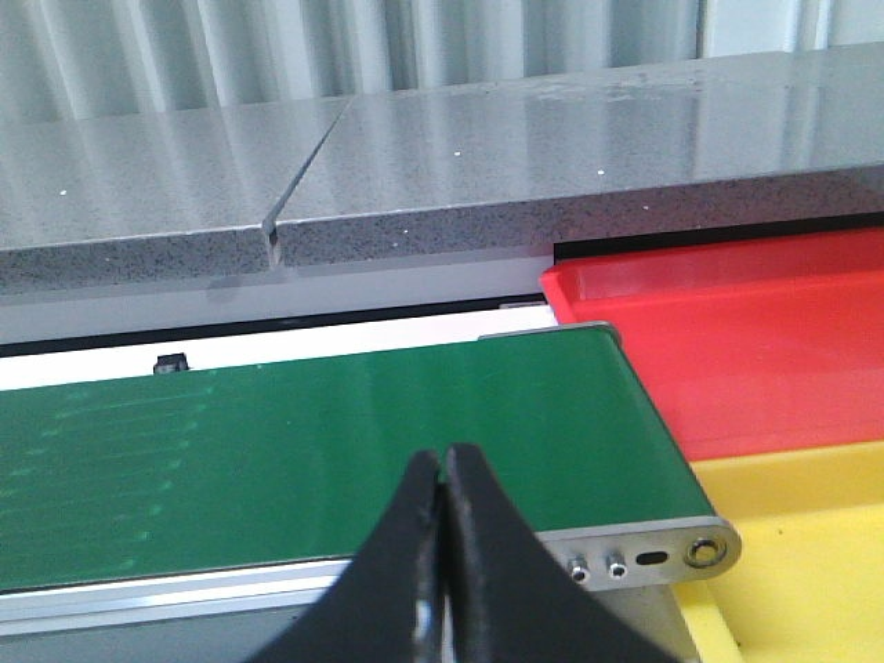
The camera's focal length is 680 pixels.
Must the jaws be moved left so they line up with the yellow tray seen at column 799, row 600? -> No
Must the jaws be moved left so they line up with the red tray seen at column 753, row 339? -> No
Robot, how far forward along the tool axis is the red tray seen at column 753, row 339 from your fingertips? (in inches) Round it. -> 14 in
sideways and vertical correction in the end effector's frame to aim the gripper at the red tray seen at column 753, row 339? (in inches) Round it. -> Right by 9 in / down by 5 in
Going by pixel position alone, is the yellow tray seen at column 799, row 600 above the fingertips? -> No
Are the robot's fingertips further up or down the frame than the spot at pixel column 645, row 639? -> Up
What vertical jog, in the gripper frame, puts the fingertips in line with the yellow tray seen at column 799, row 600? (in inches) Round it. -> Down by 6 in
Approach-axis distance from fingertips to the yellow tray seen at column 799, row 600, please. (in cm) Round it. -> 14 cm
